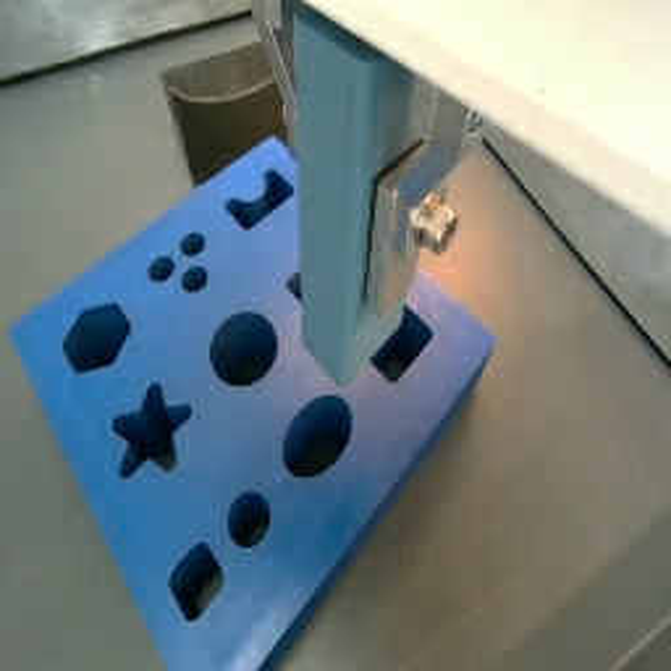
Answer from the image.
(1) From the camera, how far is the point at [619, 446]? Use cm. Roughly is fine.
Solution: It's about 29 cm away.
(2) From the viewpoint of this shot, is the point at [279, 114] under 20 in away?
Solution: yes
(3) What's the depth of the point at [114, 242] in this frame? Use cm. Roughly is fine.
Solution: Around 37 cm.
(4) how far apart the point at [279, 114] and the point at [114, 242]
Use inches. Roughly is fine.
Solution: It's about 7 in.
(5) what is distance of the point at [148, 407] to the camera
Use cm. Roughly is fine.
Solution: Approximately 25 cm.
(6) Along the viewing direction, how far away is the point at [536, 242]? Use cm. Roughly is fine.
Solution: I'd estimate 37 cm.
